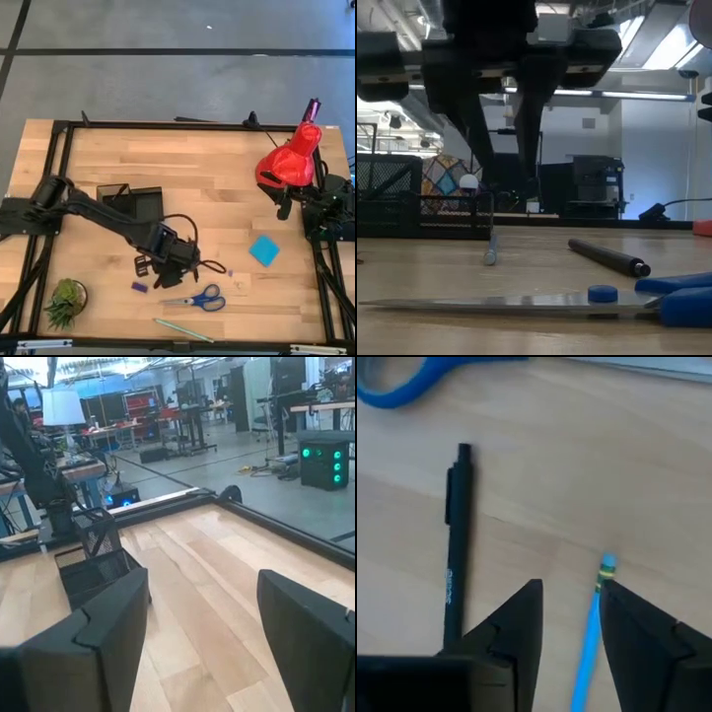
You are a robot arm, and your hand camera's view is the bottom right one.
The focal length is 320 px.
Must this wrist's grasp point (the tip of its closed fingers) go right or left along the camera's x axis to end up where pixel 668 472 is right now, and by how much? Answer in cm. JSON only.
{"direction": "right", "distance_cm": 4.9}

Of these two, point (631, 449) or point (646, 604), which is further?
point (631, 449)

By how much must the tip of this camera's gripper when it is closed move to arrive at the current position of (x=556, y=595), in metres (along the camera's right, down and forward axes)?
(-0.001, 0.012, 0.059)

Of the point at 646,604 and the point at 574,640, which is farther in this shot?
the point at 574,640

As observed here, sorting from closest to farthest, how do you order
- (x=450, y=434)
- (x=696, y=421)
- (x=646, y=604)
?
(x=646, y=604), (x=696, y=421), (x=450, y=434)

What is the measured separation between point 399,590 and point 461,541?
0.054 meters

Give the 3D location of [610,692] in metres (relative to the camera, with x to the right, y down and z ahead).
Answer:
(0.041, 0.086, 0.171)

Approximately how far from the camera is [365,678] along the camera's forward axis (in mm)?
35

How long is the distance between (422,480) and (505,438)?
0.051m

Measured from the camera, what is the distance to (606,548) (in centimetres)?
15.8

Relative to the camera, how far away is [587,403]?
0.491 ft

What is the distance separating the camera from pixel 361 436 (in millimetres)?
177

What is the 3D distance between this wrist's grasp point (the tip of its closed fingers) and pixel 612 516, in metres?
0.060

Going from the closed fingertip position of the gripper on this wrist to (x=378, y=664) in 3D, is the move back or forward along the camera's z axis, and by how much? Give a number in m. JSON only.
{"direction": "back", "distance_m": 0.074}

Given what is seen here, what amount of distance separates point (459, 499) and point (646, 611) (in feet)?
0.370

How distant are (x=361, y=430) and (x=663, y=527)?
0.548 feet

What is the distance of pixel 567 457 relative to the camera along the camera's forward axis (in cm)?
15.6

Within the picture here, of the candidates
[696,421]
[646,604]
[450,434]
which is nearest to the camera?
[646,604]

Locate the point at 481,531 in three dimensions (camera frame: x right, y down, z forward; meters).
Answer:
(-0.028, -0.002, 0.171)

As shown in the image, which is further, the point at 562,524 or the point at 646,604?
the point at 562,524

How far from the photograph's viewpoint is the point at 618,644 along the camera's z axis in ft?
0.280

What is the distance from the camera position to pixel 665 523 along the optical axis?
151 millimetres

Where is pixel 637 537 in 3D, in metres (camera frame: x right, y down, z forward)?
(0.050, 0.002, 0.154)

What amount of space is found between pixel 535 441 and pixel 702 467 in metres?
0.079

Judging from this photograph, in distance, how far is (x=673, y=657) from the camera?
0.058 m

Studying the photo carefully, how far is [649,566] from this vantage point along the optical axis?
0.155 metres

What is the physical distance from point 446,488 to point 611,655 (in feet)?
0.399
